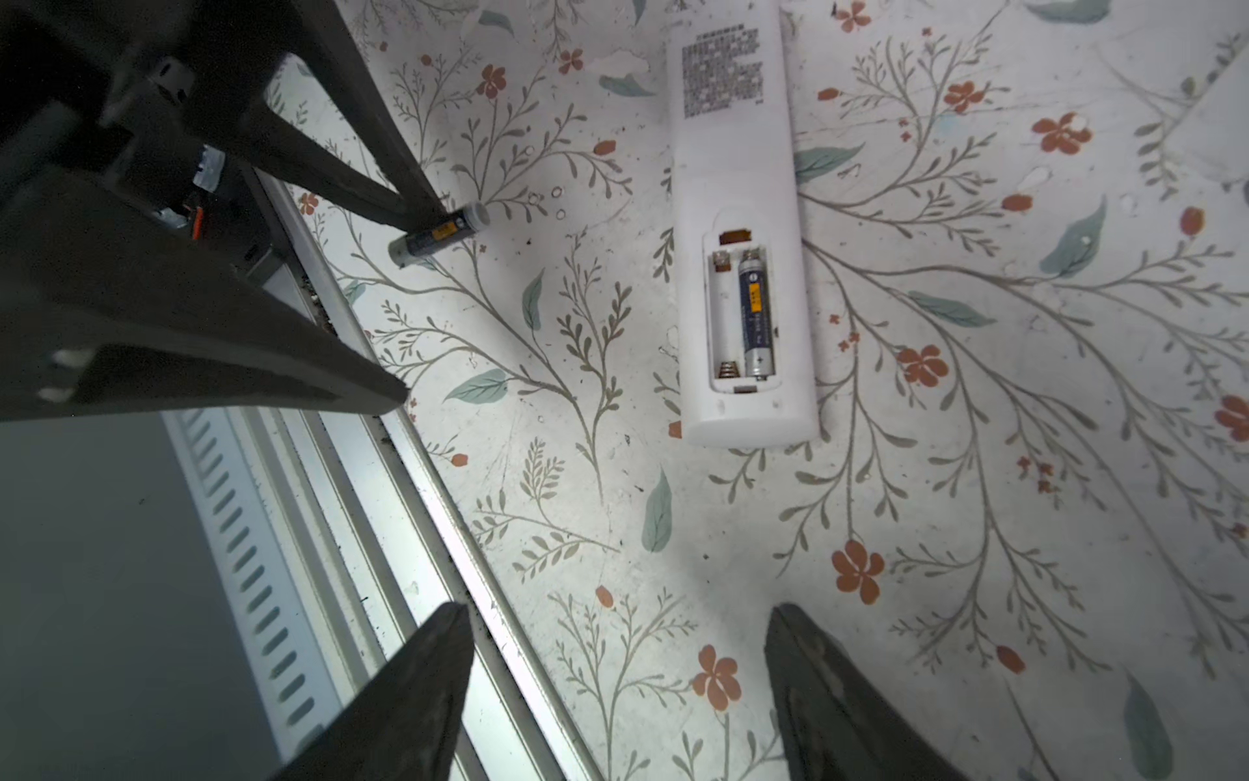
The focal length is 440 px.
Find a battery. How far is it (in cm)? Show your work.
Location: (752, 274)
Endpoints: (751, 249), (760, 378)
Apparent size = sqrt((760 - 751)**2 + (378 - 249)**2) = 129 px
True size ~ 4.7 cm
Depth = focal length * true size / apparent size = 440 * 4.7 / 129 = 16.0 cm
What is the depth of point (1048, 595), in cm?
14.0
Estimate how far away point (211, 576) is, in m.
0.228
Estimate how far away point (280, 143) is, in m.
0.144
